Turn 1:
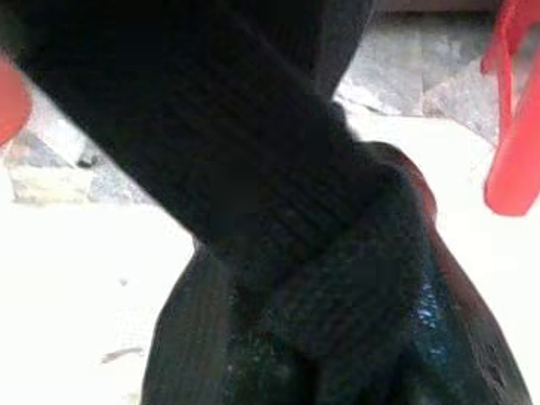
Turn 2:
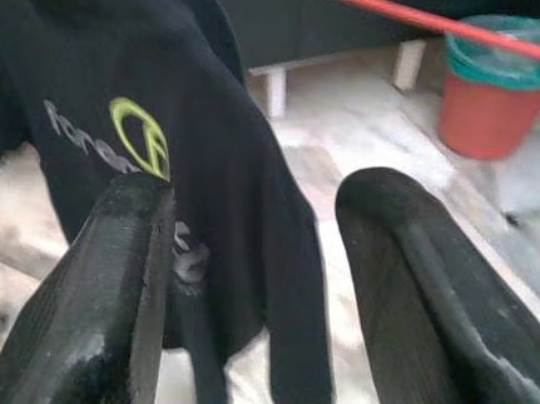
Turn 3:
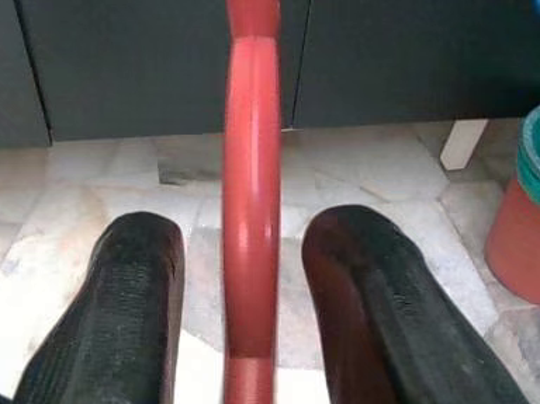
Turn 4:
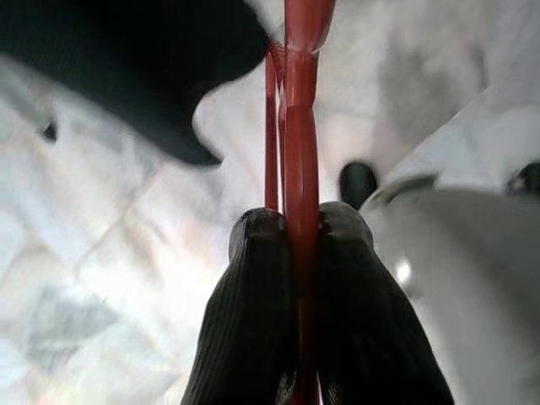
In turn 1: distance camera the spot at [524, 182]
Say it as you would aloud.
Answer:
Eighty-five centimetres.
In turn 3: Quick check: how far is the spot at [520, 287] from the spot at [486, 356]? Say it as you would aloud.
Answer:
Ninety-nine centimetres.
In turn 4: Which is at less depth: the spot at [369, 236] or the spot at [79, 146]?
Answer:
The spot at [369, 236].
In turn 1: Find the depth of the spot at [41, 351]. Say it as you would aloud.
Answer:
Ninety-two centimetres.
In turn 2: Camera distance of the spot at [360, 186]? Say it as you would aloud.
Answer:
Ten centimetres.
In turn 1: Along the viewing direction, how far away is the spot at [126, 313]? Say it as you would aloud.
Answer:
Ninety-three centimetres.
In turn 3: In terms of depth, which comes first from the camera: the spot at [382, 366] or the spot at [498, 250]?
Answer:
The spot at [382, 366].
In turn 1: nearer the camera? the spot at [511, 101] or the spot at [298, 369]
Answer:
The spot at [298, 369].
